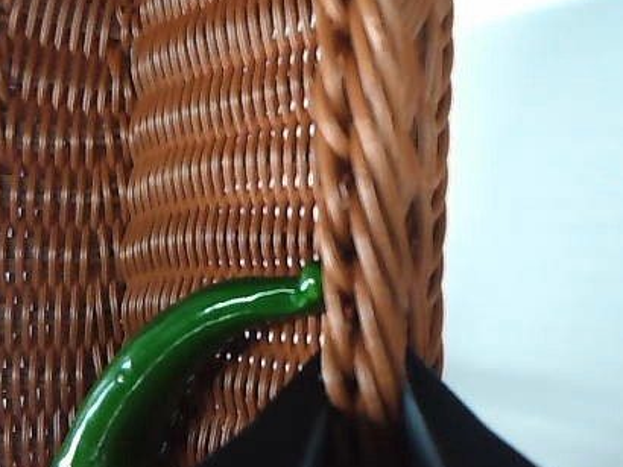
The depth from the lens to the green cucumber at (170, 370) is 0.193 m.
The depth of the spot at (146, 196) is 0.250 m.
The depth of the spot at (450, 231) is 0.375 m.
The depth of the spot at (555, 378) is 0.302 m.
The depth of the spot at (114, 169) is 0.260 m.
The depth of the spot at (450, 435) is 0.094 m.
